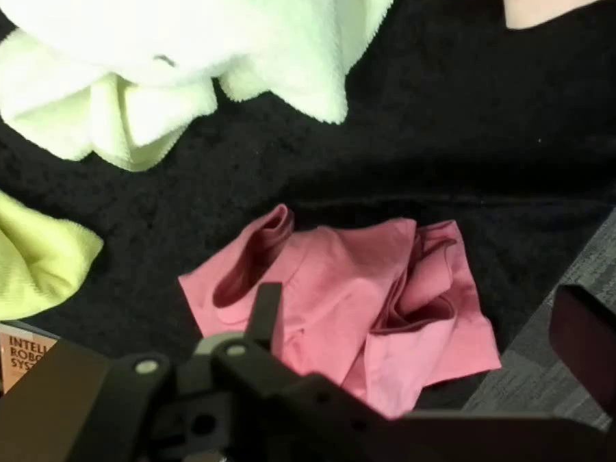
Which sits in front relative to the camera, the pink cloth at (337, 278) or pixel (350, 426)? pixel (350, 426)
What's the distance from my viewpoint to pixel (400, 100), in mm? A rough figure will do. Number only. 276
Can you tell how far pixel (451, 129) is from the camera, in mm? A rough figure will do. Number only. 277
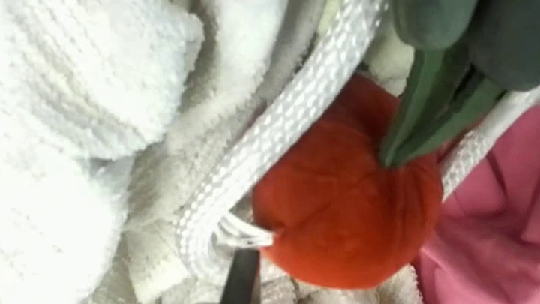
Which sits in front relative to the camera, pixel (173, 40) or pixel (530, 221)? pixel (173, 40)
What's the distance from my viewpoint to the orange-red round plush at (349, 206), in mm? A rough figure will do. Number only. 178
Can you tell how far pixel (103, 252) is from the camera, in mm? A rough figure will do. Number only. 205
